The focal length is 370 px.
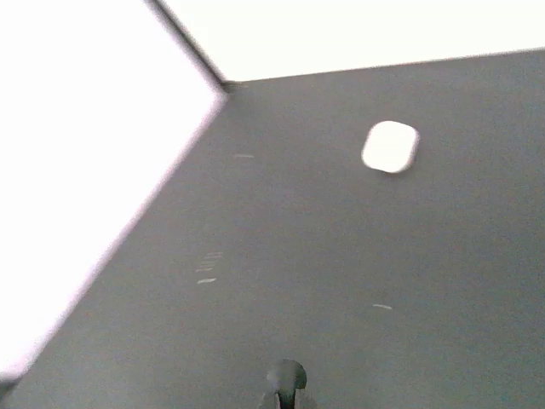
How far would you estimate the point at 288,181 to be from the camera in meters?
0.523

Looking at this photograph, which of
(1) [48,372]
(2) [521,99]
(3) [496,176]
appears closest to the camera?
(3) [496,176]

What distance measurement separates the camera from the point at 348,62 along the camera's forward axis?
24.42 inches

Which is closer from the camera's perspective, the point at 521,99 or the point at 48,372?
the point at 521,99

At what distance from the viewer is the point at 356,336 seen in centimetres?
34.2

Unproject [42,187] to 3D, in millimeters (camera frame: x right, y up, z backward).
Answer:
(-408, 29, -657)

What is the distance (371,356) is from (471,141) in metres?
0.253

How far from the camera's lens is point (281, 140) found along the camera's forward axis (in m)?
0.589

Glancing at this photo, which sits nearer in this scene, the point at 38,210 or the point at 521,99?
the point at 521,99

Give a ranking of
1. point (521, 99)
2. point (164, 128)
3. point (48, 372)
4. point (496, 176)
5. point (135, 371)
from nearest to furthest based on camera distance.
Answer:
point (496, 176)
point (521, 99)
point (135, 371)
point (48, 372)
point (164, 128)

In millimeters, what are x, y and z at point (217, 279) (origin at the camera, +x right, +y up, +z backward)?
(-71, -99, -485)

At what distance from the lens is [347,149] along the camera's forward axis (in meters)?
0.495

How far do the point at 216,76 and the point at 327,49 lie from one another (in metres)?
0.317

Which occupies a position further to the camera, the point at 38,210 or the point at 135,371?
the point at 38,210

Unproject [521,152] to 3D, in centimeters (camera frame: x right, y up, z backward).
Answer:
(24.7, 5.1, -35.8)

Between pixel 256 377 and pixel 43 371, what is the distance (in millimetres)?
405

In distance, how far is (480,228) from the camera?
13.27 inches

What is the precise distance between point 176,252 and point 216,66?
46.5 centimetres

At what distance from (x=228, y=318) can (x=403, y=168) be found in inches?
10.62

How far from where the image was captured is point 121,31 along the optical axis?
2.322 ft

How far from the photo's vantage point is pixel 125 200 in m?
0.769

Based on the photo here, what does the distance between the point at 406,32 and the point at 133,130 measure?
21.24 inches

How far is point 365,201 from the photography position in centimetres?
42.8
